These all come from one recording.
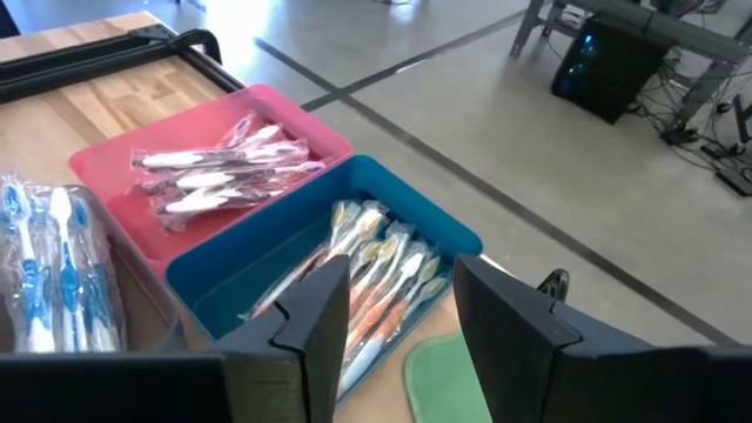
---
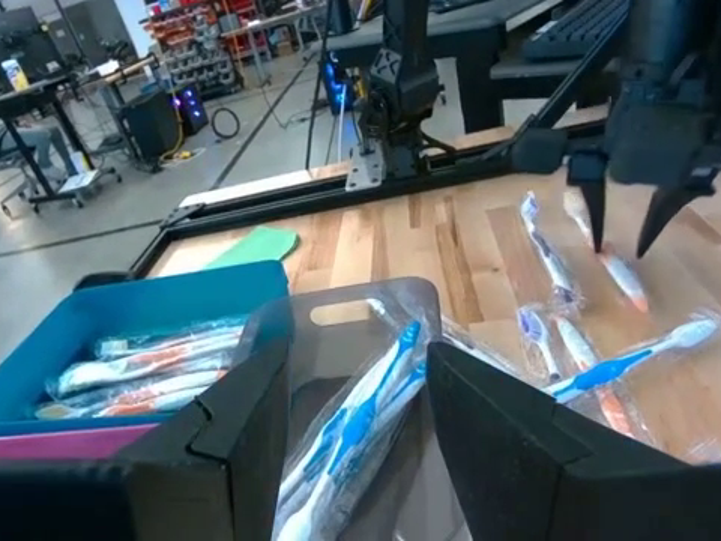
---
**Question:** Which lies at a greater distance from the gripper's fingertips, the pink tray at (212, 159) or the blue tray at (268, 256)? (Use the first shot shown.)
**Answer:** the pink tray

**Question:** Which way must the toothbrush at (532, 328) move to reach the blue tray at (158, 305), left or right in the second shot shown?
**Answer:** left

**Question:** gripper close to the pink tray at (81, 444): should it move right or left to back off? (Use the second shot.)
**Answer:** right

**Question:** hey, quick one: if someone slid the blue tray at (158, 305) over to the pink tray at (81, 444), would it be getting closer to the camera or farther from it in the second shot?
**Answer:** closer

